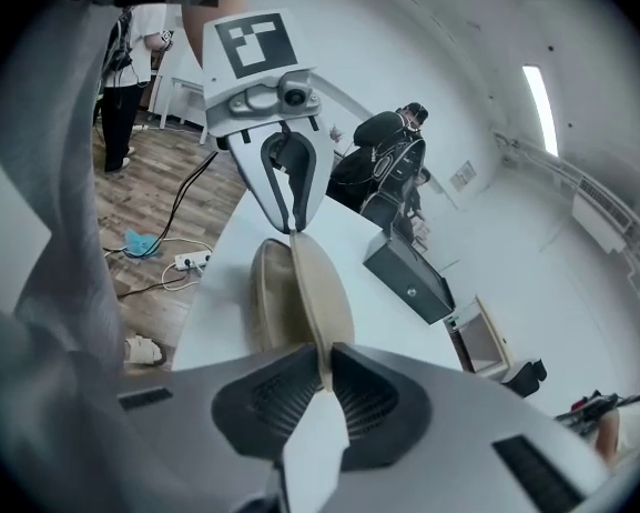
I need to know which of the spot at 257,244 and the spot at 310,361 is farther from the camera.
the spot at 257,244
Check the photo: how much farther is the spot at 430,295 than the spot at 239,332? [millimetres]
188 millimeters
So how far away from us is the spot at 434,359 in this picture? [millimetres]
293 millimeters
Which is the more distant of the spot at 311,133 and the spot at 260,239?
the spot at 260,239
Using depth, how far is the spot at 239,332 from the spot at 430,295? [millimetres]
385 millimeters
